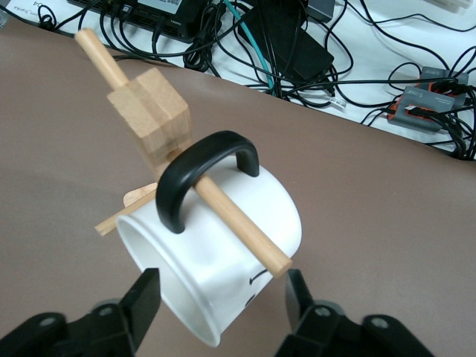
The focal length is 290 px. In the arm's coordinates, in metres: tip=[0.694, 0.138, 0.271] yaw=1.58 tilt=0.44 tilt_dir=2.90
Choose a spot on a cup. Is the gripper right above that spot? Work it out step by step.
Cup: pixel (224, 268)
Going straight down, the gripper lands at: (222, 290)
Offset right in the picture ≈ 0.000 m
Offset up in the picture ≈ 0.011 m
Picture right, in the arm's axes = (cos(yaw), sin(yaw)) = (cos(1.58), sin(1.58)) = (-0.009, 1.000)
Picture up, in the arm's axes = (-sin(yaw), cos(yaw)) = (-1.000, -0.009)
Move = offset right × picture right + offset up × picture up = 0.000 × (-0.009, 1.000) + 0.011 × (-1.000, -0.009) = (-0.011, 0.000) m
Goal = tip + move = (0.694, 0.138) + (-0.011, 0.000) = (0.683, 0.138) m
Distance to move = √((-0.011)² + 0.000²) = 0.011 m
Lined up (within 0.02 m)? 0.011 < 0.02, so yes
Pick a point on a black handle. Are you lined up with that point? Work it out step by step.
Black handle: pixel (190, 163)
Going straight down, the gripper lands at: (222, 290)
Offset right in the picture ≈ -0.016 m
Offset up in the picture ≈ 0.056 m
Picture right, in the arm's axes = (cos(yaw), sin(yaw)) = (cos(1.58), sin(1.58)) = (-0.009, 1.000)
Picture up, in the arm's axes = (-sin(yaw), cos(yaw)) = (-1.000, -0.009)
Move = offset right × picture right + offset up × picture up = -0.016 × (-0.009, 1.000) + 0.056 × (-1.000, -0.009) = (-0.056, -0.017) m
Goal = tip + move = (0.694, 0.138) + (-0.056, -0.017) = (0.638, 0.121) m
Distance to move = √((-0.056)² + (-0.017)²) = 0.059 m
Lined up (within 0.02 m)? 0.059 ≥ 0.02, so no
